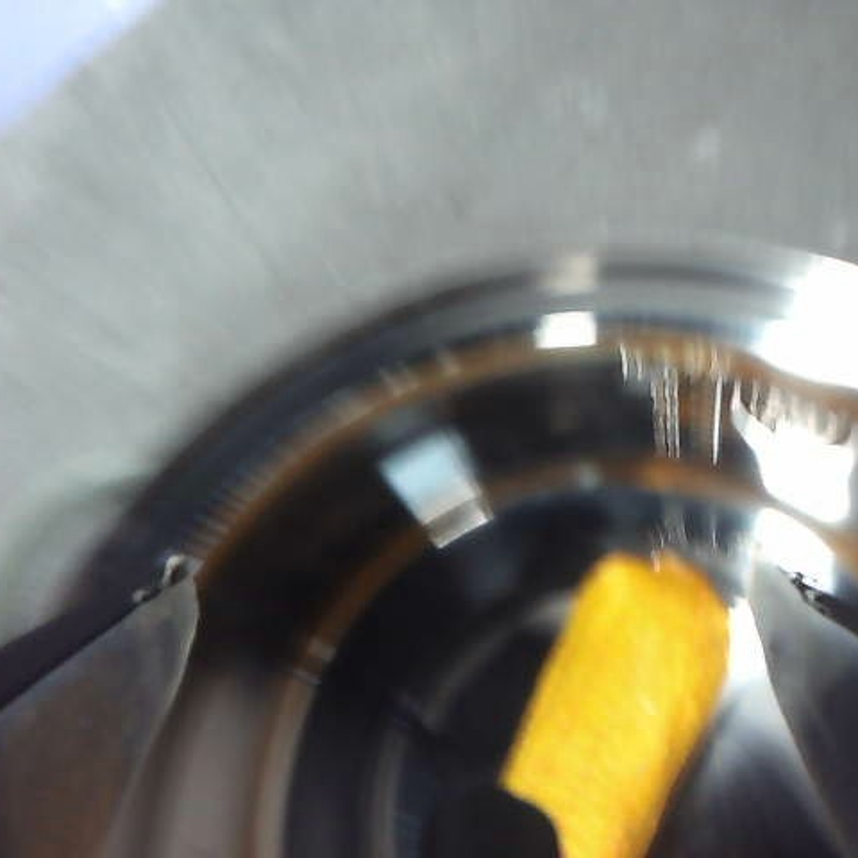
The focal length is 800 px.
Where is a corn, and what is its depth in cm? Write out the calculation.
Pixel: (630, 683)
Edge pixels: (543, 671), (696, 741)
Apparent size = √((696 − 543)² + (741 − 671)²) = 168 px
True size ≈ 4.0 cm
Depth = focal length × true size ÷ apparent size = 800 × 4.0 ÷ 168 = 19.0 cm
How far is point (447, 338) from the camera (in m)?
0.201
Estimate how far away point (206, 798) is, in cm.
18.5
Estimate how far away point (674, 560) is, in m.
0.213
